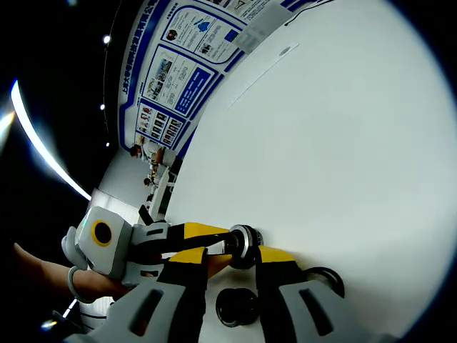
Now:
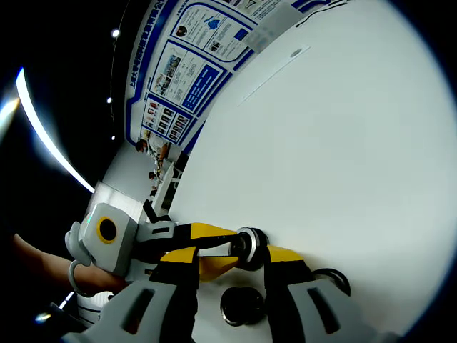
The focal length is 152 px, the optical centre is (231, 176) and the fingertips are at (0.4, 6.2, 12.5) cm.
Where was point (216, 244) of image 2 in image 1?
[210, 243]
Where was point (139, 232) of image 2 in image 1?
[134, 235]
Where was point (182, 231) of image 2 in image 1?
[175, 231]
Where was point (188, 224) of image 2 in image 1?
[181, 224]
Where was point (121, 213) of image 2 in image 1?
[116, 216]
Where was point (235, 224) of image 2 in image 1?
[228, 224]
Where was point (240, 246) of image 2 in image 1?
[233, 244]
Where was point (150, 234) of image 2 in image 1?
[145, 236]
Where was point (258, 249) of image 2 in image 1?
[250, 248]
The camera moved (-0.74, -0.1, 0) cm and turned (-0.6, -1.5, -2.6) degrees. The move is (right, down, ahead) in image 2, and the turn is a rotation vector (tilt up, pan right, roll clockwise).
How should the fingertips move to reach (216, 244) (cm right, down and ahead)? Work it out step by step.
Match in image 1: (210, 243)
Lens distortion: small
Corrected for the turn = (210, 243) rotated by (0.6, 1.5, 2.6) degrees = (211, 240)
Parallax in x = 211 - 216 = -5 px, too small to triangulate
Depth ≈ 14.4 cm
Right of the camera ≈ -1.6 cm
Down from the camera ≈ 7.0 cm
From the fingertips = (right, down, depth) - fingertips = (-1.6, 7.0, 14.4) - (0.4, 6.2, 12.5) = (-2.0, 0.8, 1.9) cm
Between the fingers? no
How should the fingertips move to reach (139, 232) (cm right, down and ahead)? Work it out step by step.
Match in image 1: (134, 235)
Lens distortion: too large to triangulate
Depth ≈ 15.4 cm
Right of the camera ≈ -11.4 cm
Down from the camera ≈ 6.9 cm
From the fingertips = (right, down, depth) - fingertips = (-11.4, 6.9, 15.4) - (0.4, 6.2, 12.5) = (-11.8, 0.7, 2.9) cm
Between the fingers? no
